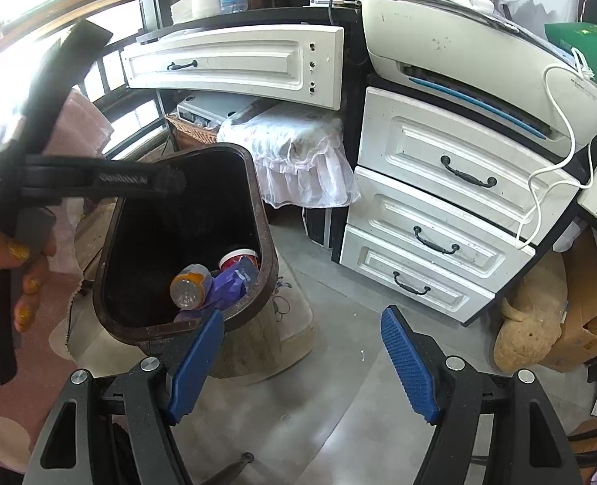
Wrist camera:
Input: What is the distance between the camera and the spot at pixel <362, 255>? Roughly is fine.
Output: about 71 centimetres
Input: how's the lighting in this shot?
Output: it's bright overall, with strong, washed-out light coming in at the upper left.
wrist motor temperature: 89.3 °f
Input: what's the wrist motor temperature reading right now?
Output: 89.3 °f
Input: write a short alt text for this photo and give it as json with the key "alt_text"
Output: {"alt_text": "a gripper's view of a dark open bin with a few items inside, near white drawers with black handles"}
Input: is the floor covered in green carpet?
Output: no, it's a smooth grey floor.
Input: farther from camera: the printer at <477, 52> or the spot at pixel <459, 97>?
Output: the spot at pixel <459, 97>
